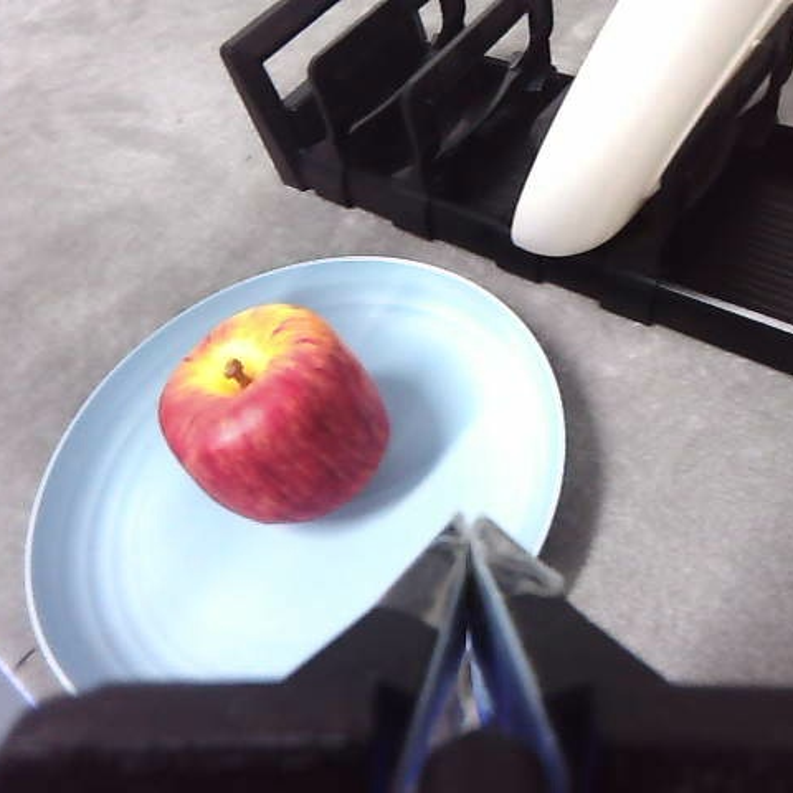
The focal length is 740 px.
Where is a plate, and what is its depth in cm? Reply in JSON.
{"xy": [458, 412], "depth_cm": 29.5}
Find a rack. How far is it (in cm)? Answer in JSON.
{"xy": [755, 246], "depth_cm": 31.3}
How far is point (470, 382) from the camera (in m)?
0.300
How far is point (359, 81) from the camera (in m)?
0.356
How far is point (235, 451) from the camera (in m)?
0.228
